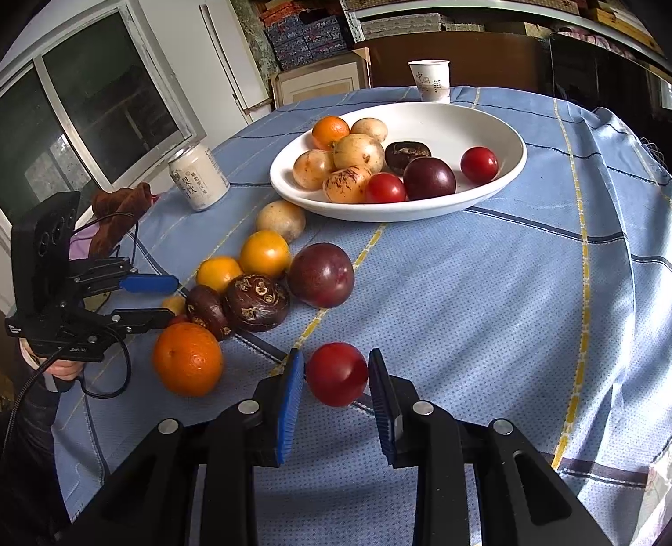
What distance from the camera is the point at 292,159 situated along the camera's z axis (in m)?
0.289

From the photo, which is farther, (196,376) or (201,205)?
(201,205)

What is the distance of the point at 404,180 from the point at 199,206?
285 mm

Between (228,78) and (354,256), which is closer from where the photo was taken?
(354,256)

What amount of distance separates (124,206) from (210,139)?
0.843 metres

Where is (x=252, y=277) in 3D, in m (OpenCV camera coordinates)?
(-0.052, 0.002, 0.163)

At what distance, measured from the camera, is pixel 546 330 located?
116 mm

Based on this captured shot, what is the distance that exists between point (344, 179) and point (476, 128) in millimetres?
194

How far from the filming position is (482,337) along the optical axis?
12.8 cm

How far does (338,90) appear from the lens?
1183 millimetres

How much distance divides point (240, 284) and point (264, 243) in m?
0.040

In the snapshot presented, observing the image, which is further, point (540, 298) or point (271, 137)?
point (271, 137)

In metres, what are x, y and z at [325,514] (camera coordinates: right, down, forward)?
(-0.005, 0.109, 0.086)

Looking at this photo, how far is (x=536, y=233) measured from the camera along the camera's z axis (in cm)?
15.9

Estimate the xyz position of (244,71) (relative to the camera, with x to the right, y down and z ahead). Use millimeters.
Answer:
(-539, -1217, 1220)

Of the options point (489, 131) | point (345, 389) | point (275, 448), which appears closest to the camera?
point (275, 448)

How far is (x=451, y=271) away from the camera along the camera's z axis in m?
0.163

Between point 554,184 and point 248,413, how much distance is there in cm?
29.3

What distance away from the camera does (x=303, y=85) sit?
1261mm

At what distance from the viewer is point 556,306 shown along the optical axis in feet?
0.396

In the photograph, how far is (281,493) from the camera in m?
0.099

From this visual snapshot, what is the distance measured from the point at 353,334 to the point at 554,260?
0.147 meters

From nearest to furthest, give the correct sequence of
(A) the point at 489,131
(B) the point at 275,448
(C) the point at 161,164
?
(B) the point at 275,448, (A) the point at 489,131, (C) the point at 161,164
